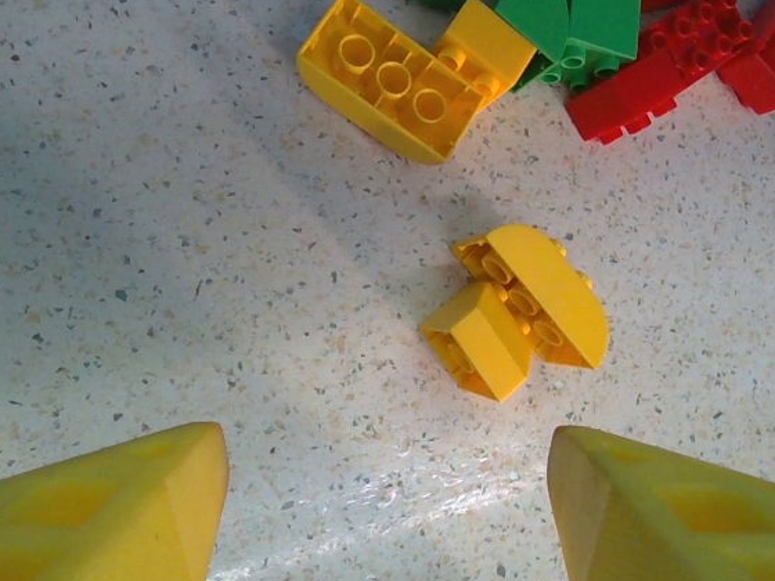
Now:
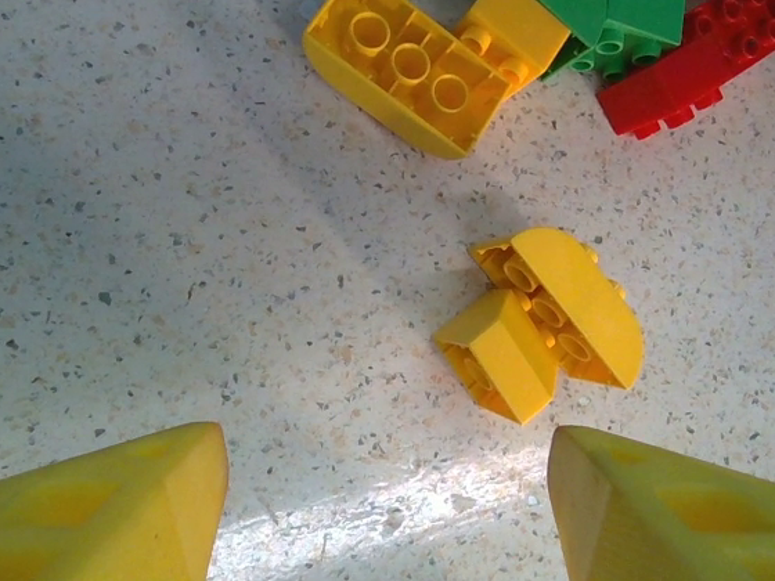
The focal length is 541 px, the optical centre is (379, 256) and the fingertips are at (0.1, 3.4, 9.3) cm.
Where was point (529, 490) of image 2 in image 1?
[510, 466]
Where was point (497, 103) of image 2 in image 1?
[472, 113]
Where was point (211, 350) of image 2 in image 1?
[217, 341]
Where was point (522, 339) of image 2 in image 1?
[500, 327]
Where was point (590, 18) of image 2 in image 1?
[554, 36]
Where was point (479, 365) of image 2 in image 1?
[461, 349]
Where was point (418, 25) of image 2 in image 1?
[400, 45]
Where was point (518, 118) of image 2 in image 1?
[493, 127]
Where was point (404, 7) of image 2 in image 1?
[387, 29]
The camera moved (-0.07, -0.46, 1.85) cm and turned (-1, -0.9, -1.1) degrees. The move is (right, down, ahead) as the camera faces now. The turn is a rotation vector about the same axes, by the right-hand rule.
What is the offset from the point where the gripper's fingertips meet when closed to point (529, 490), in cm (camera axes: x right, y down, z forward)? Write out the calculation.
Same point in image 1: (510, 466)
Lens distortion: small
Without the rotation = (510, 466) rotated by (1, 0.9, 1.1) degrees = (514, 459)
Shift in y = 459 − 490 = -31 px
Pixels from centre = 459 − 256 = 203 px
Depth = (focal length × move down − pixels from centre × move ahead) ÷ shift = (541 × (-0.46) − 203 × 1.85) ÷ (-31) = (-248.86 − 375.55) ÷ (-31) = -624.41 ÷ (-31) = 20.1 cm
Right of the camera = (x − centre x) × depth ÷ focal length = (529 − 379) × 20.1 ÷ 541 = 5.6 cm
Down from the camera = (y − centre y) × depth ÷ focal length = (490 − 256) × 20.1 ÷ 541 = 8.7 cm
From the fingertips = (right, down, depth) − fingertips = (5.6, 8.7, 20.1) − (0.1, 3.4, 9.3) = (5.5, 5.3, 10.8) cm
If I closed now, would that point be between the fingertips? no
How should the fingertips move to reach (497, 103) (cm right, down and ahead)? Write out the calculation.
Same point in image 1: (472, 113)
Lens distortion: small
Without the rotation = (472, 113) rotated by (1, 0.9, 1.1) degrees = (484, 104)
Shift in x = 484 − 497 = -13 px
Pixels from centre = 484 − 379 = 105 px
Depth = (focal length × move right − pixels from centre × move ahead) ÷ shift = (541 × (-0.07) − 105 × 1.85) ÷ (-13) = (-37.87 − 194.25) ÷ (-13) = -232.12 ÷ (-13) = 17.9 cm
Right of the camera = (x − centre x) × depth ÷ focal length = (497 − 379) × 17.9 ÷ 541 = 3.9 cm
Down from the camera = (y − centre y) × depth ÷ focal length = (103 − 256) × 17.9 ÷ 541 = -5.1 cm
From the fingertips = (right, down, depth) − fingertips = (3.9, -5.1, 17.9) − (0.1, 3.4, 9.3) = (3.8, -8.5, 8.6) cm
If I closed now, would that point be between the fingertips? no
